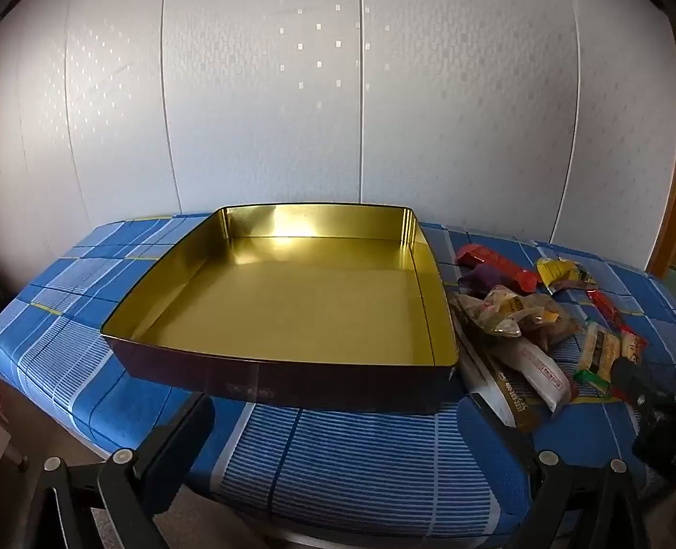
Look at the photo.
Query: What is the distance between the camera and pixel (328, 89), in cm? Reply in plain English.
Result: Looking through the camera, pixel (328, 89) is about 41.7 centimeters away.
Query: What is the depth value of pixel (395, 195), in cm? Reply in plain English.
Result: The camera is separated from pixel (395, 195) by 50.2 centimeters.
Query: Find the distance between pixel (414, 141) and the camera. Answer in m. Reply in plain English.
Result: The z-distance from the camera to pixel (414, 141) is 0.445 meters.
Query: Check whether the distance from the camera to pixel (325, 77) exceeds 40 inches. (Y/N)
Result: N
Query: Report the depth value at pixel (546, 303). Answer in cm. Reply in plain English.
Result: Looking through the camera, pixel (546, 303) is about 25.9 centimeters away.
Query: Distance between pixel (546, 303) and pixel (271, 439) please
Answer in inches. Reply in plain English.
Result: Between pixel (546, 303) and pixel (271, 439), the distance is 11.8 inches.
